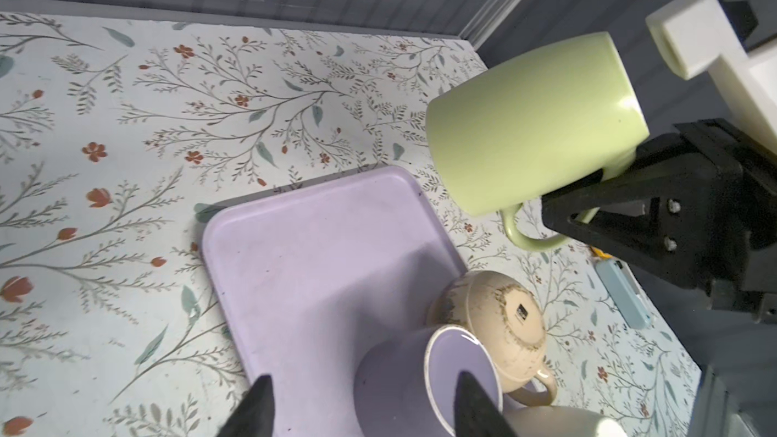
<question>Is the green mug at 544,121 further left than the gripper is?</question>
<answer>No.</answer>
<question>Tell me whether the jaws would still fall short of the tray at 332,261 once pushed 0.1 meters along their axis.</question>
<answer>Yes.</answer>
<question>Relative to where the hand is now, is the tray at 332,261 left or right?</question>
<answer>Left.</answer>
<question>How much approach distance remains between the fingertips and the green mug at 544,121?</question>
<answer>0.125 meters.</answer>
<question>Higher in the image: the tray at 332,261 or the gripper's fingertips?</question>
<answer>The tray at 332,261.</answer>
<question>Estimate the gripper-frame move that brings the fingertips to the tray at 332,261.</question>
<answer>0.027 meters to the left / 0.137 meters down / 0.229 meters forward.</answer>
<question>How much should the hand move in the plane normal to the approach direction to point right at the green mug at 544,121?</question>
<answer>0.098 meters to the right / 0.027 meters up.</answer>
